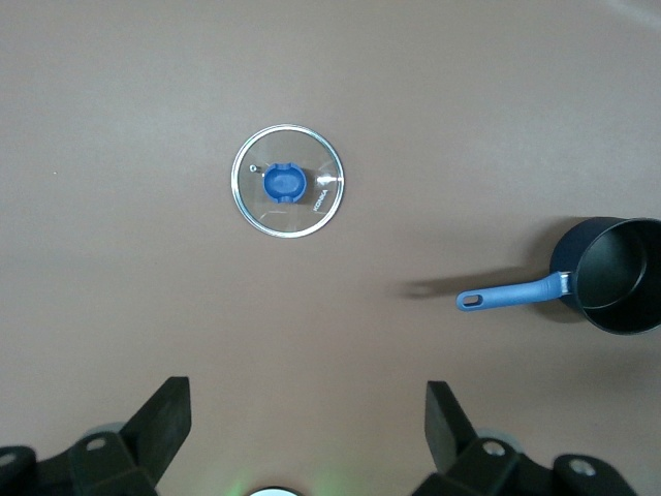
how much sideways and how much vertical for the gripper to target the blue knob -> 5.9 cm left, 12.4 cm up
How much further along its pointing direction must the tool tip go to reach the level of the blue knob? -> 41.9 cm
